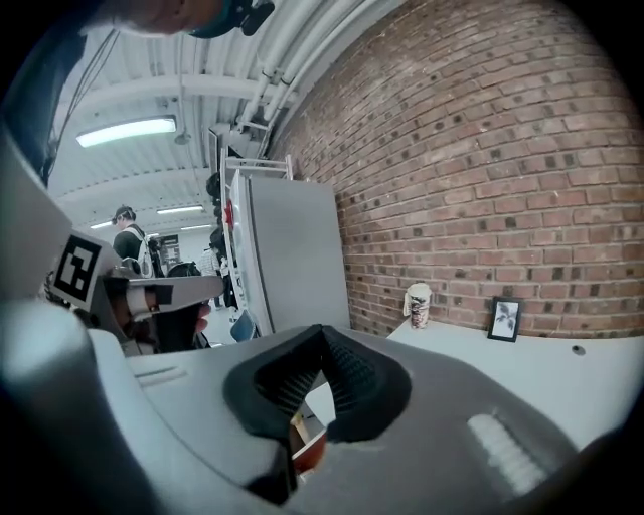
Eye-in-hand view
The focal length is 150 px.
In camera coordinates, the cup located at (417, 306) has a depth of 51 centimeters.
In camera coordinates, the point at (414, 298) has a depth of 51 centimeters.
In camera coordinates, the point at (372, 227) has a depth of 76 centimeters.
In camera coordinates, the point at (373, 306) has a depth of 83 centimeters.
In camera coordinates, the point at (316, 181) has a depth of 108 centimeters.
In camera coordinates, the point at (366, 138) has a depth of 67 centimeters.
